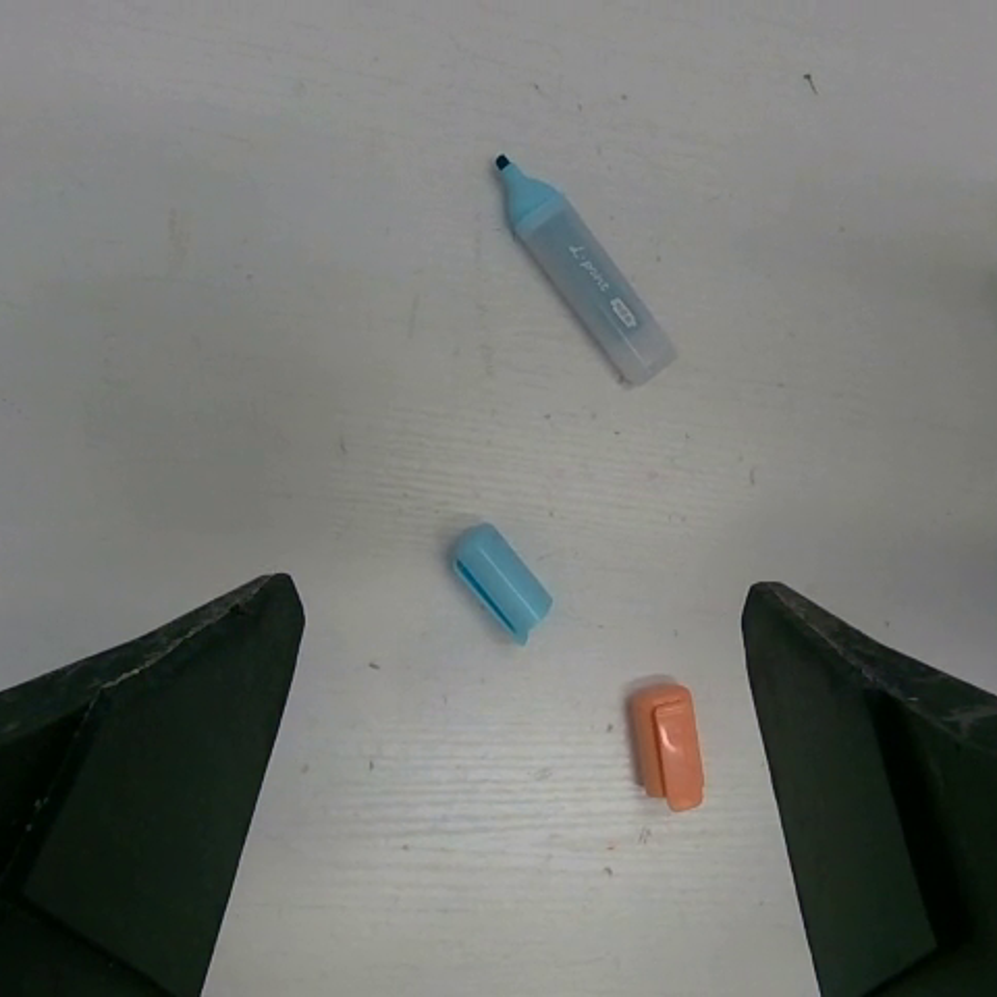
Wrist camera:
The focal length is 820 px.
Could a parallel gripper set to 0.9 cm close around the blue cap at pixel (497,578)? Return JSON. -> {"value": false}
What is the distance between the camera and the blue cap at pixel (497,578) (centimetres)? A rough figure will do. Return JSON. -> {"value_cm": 29}
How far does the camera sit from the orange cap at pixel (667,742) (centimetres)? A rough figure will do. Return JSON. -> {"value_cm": 31}
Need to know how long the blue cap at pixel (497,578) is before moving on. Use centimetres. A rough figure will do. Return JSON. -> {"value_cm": 4}
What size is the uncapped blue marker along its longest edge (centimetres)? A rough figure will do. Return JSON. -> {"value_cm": 10}
